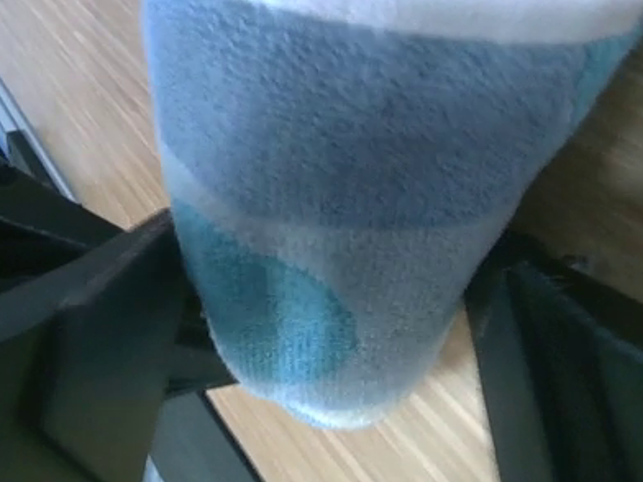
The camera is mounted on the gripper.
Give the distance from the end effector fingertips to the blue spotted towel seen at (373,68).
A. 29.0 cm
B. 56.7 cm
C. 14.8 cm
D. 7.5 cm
D. 7.5 cm
